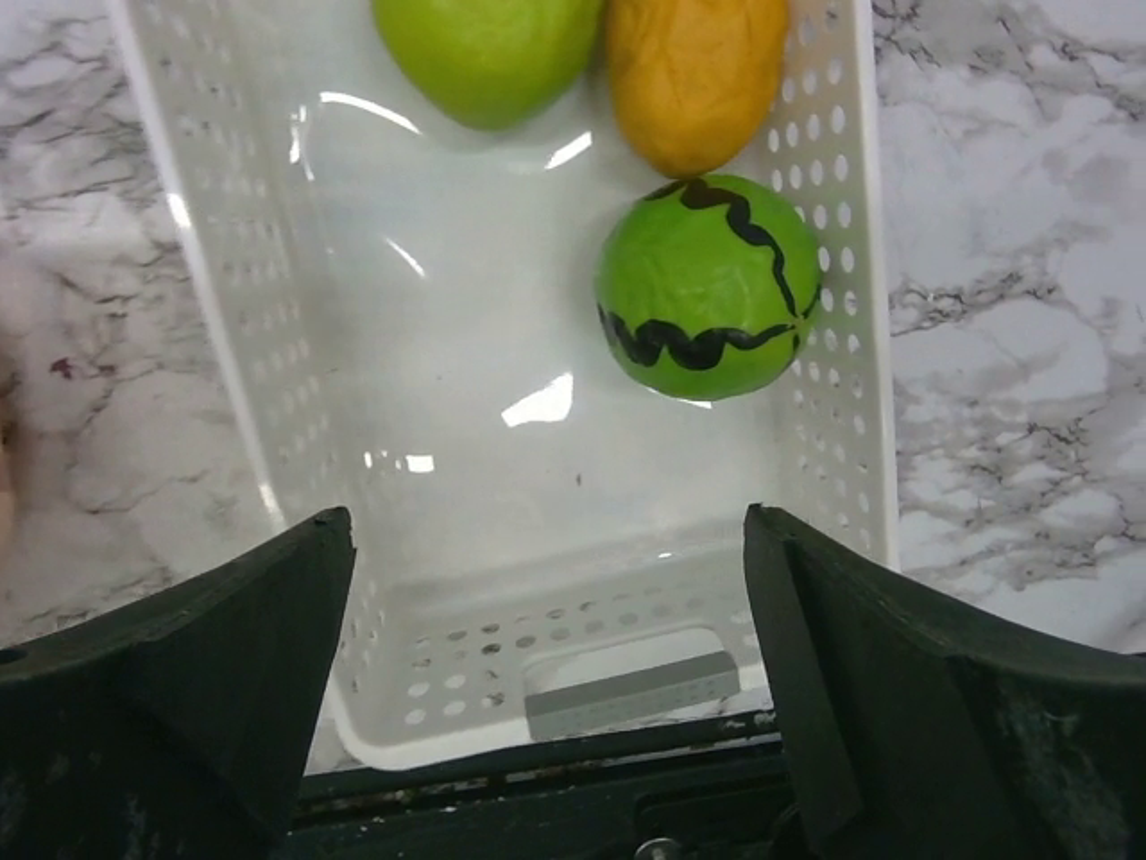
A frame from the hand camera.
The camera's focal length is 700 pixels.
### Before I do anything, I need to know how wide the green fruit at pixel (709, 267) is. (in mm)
It measures about 75 millimetres.

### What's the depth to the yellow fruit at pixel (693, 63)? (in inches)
It's about 8.9 inches away.

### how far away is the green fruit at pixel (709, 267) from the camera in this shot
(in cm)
Maybe 22.2 centimetres.

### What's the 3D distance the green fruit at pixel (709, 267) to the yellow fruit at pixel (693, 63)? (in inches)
2.7 inches

